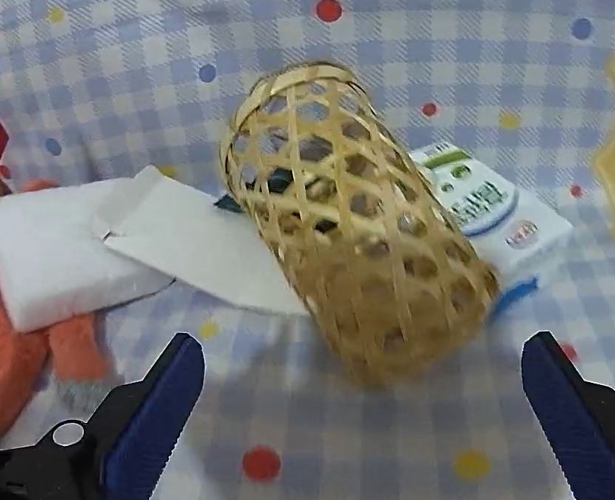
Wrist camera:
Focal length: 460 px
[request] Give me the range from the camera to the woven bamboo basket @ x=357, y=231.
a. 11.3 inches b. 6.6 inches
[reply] b. 6.6 inches
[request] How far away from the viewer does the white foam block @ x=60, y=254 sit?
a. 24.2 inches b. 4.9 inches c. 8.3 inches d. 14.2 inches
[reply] c. 8.3 inches
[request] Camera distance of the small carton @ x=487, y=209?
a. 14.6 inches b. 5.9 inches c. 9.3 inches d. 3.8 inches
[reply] c. 9.3 inches
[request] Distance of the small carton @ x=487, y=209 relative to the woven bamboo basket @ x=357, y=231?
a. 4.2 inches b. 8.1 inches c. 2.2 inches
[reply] a. 4.2 inches
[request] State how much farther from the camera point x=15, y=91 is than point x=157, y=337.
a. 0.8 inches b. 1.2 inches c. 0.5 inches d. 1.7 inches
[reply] d. 1.7 inches
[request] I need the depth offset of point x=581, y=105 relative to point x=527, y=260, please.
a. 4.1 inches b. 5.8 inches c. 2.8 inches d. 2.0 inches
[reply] d. 2.0 inches
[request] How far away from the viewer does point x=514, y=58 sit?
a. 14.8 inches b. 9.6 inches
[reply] b. 9.6 inches
